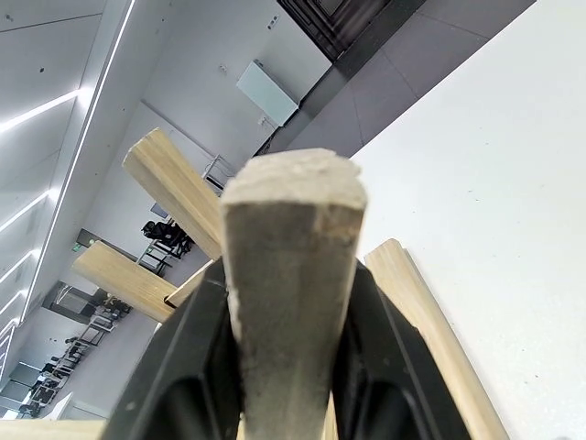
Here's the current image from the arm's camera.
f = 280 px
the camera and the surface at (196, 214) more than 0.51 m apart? Nope.
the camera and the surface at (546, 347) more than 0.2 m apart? Nope.
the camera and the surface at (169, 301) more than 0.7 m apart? Nope.
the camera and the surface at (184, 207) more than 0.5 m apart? Nope.
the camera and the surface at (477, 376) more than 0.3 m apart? Nope.
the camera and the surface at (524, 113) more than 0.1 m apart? Yep.
